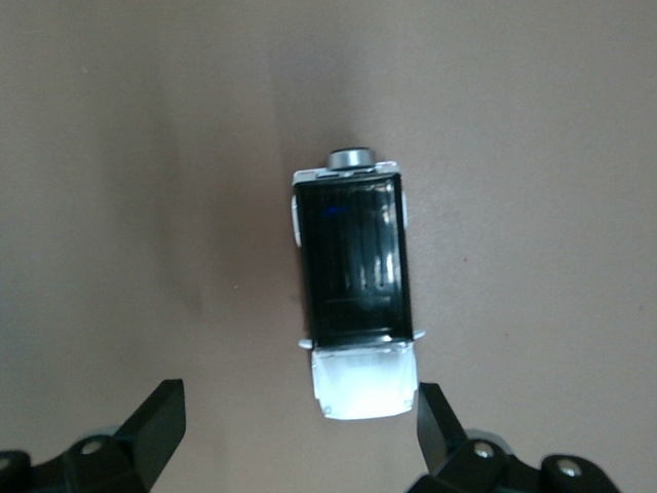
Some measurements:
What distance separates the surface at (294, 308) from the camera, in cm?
It's 21.4 centimeters away.

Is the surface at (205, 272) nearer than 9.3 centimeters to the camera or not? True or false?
False.

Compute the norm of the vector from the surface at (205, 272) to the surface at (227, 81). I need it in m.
Roughly 0.098 meters in a straight line.

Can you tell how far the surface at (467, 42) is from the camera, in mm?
195 millimeters, roughly.

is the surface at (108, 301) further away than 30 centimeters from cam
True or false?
False.

